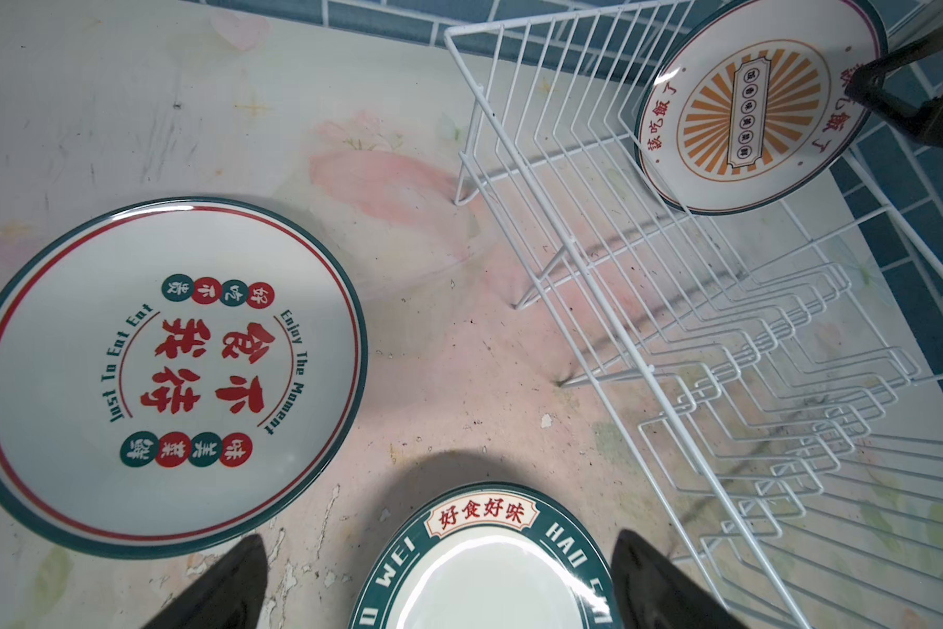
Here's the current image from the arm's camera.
To drag the red-character plate seen at (162, 400) across to the dish rack seen at (804, 507), does it go up or down in the image?
down
Would the green-rimmed plate seen at (494, 560) be too far for the gripper if its fingertips can move just 9.1 centimeters?
yep
I need the green-rimmed plate seen at (494, 560) at the red-character plate seen at (162, 400). Do I move it left or right in the picture?
left
Which horizontal direction in the frame leads the red-character plate seen at (162, 400) to the dish rack seen at (804, 507)?
right
